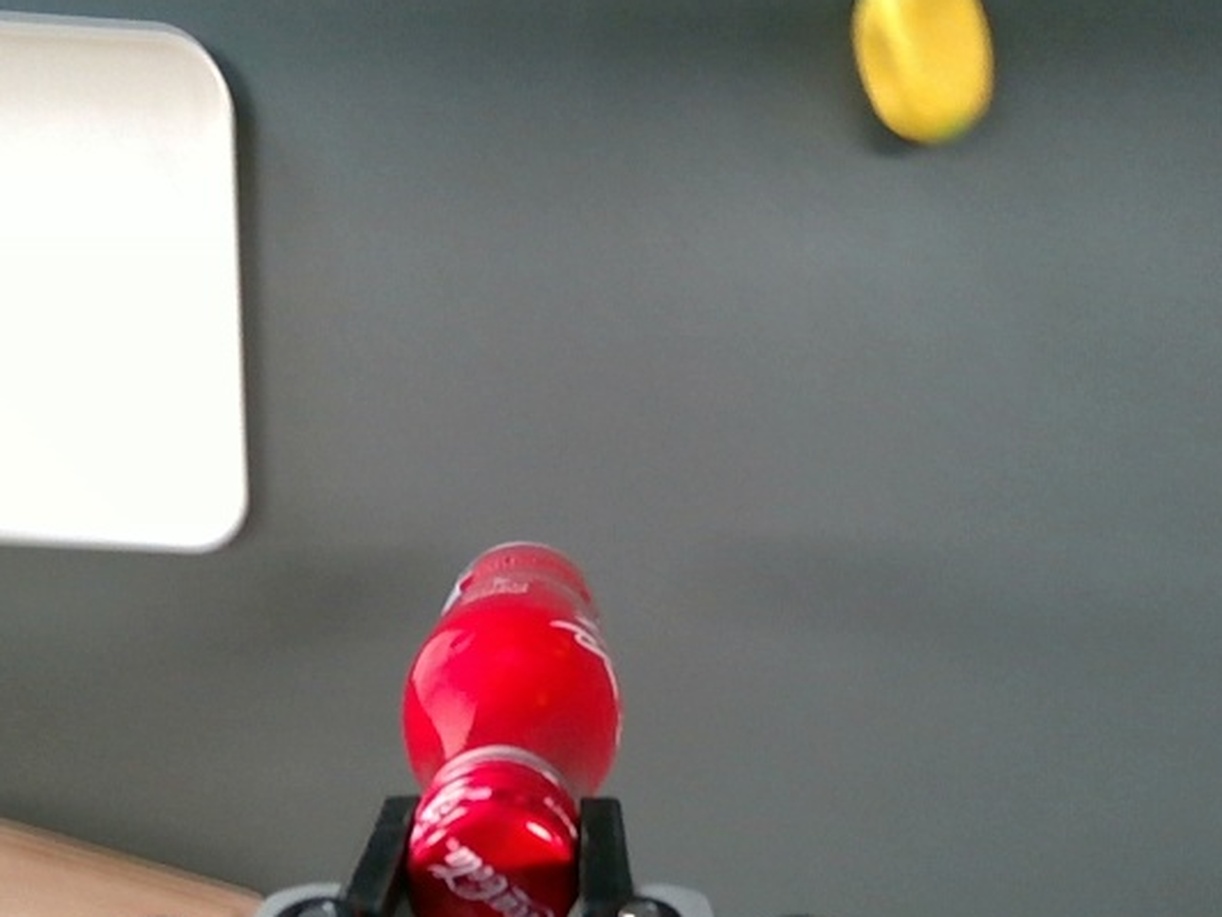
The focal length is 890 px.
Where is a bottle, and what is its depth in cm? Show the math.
Pixel: (511, 715)
Edge pixels: (407, 752), (614, 752)
Apparent size = 614 − 407 = 207 px
Physical size ≈ 4.2 cm
Distance = focal length × physical size ÷ apparent size = 890 × 4.2 ÷ 207 = 18.1 cm
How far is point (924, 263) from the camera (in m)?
0.479
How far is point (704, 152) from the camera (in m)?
0.462
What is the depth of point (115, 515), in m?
0.505
